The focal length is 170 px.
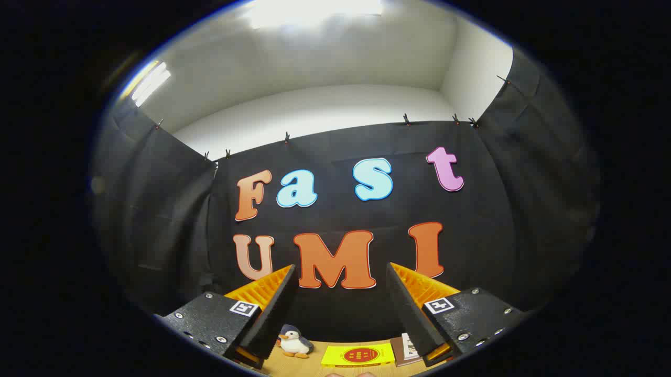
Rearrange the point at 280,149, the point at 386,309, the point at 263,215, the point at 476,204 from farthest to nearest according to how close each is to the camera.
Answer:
the point at 280,149 > the point at 263,215 > the point at 476,204 > the point at 386,309

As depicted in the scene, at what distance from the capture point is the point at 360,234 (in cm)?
71.3

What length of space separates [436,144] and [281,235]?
1026 millimetres

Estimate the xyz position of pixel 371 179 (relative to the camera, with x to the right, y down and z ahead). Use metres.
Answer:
(0.148, -0.090, 0.820)

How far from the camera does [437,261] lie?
1.967 ft

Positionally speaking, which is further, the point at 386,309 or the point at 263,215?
the point at 263,215

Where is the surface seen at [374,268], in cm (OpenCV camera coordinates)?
(14.0, 34.9, 64.5)

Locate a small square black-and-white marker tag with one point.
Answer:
[244, 308]

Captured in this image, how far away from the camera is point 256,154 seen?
1.104 m

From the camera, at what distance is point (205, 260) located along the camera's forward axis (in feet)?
2.640

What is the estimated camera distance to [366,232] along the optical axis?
2.337ft

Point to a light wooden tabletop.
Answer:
[314,369]

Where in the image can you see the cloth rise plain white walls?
(325,104)

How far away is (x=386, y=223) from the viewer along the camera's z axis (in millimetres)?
715

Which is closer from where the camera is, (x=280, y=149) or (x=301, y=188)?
(x=301, y=188)

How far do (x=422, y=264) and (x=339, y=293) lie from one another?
1.252 ft

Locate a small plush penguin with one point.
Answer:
[293, 341]

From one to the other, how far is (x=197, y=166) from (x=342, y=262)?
134.4cm

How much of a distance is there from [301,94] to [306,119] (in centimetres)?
63.7

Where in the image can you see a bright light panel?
(314, 10)

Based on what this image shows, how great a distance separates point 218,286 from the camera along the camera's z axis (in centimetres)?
76.5

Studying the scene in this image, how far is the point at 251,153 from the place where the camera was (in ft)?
3.693

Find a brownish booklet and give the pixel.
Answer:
(406,350)
